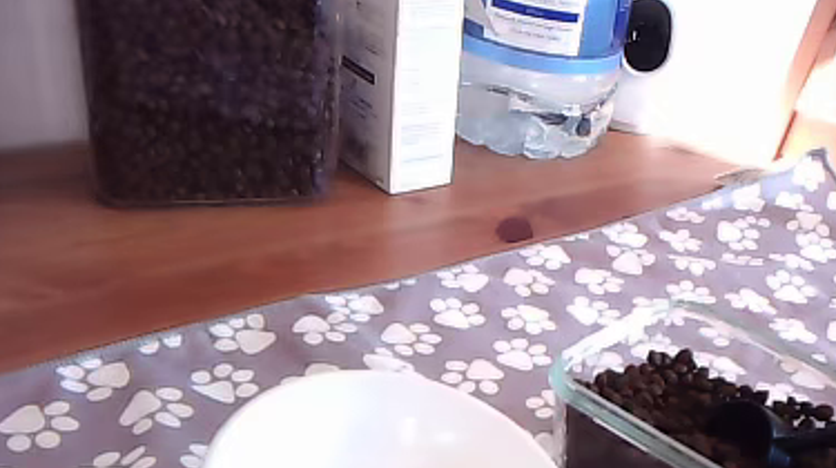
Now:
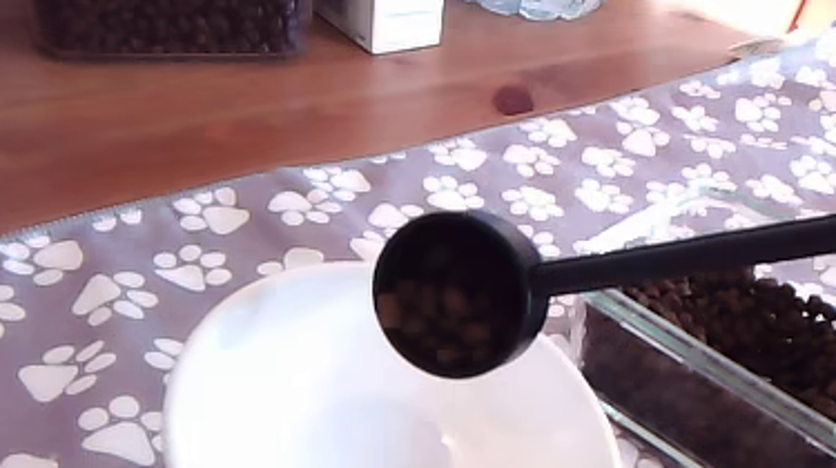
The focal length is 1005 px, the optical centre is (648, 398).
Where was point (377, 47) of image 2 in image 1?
[395, 188]
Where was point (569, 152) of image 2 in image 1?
[563, 273]
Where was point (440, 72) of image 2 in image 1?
[450, 207]
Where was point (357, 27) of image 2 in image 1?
[377, 171]
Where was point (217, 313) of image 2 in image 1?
[244, 410]
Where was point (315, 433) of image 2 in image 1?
out of view
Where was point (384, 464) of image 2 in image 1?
out of view
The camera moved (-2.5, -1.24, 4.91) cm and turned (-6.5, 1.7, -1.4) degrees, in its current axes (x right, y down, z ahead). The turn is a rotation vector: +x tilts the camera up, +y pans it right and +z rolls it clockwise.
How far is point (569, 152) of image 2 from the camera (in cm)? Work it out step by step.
Same point in image 1: (563, 273)
Lens distortion: small
With the camera's turn undone = (563, 273) rotated by (6.5, -1.7, 1.4) degrees = (535, 152)
Shift in x = 535 - 569 = -34 px
Pixels from centre = 535 - 648 = -113 px
Depth = (focal length * move right - pixels from centre * move ahead) / shift = (1005 * (-2.5) - (-113) * 4.91) / (-34) = (-2512.5 - (-554.83)) / (-34) = -1957.67 / (-34) = 57.6 cm
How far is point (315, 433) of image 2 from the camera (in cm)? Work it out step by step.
Same point in image 1: out of view, so can't triangulate
Depth by eye ~ 29.7 cm
